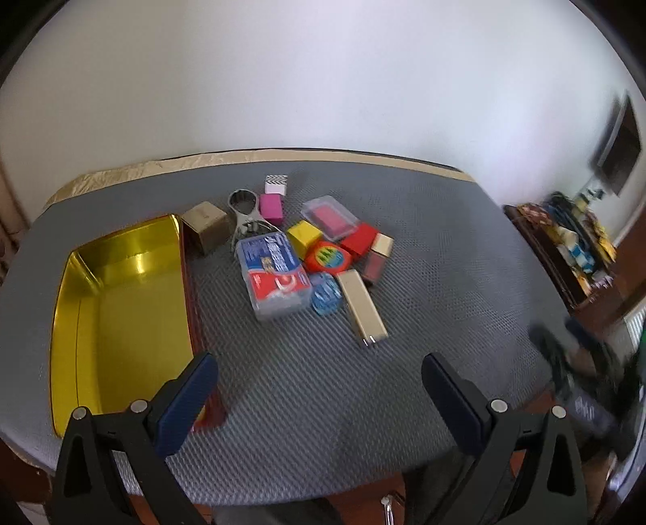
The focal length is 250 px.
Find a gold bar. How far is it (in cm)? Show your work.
Position in the image: (363, 309)
Edge pixels: (343, 271), (377, 341)
Span in the image = √((377 − 343)² + (341 − 271)²) = 78 px
True span ≈ 7.9 cm
Depth = focal length × true span / span in the image = 250 × 7.9 / 78 = 25.3 cm
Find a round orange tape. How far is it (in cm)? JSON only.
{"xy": [327, 257], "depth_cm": 26.7}
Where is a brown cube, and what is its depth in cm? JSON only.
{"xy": [205, 227], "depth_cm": 25.1}
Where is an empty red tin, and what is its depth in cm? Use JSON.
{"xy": [121, 307], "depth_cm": 21.4}
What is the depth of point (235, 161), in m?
0.426
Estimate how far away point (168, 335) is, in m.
0.209
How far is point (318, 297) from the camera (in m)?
0.235
